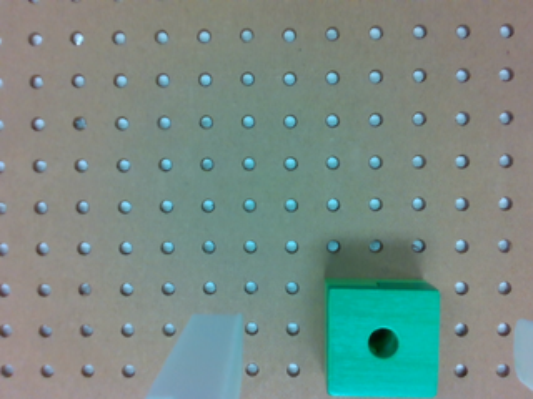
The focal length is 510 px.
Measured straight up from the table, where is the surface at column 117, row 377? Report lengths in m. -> 0.000
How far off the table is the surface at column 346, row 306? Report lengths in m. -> 0.031
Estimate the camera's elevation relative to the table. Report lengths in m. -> 0.307
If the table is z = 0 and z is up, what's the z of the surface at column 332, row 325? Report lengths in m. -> 0.031
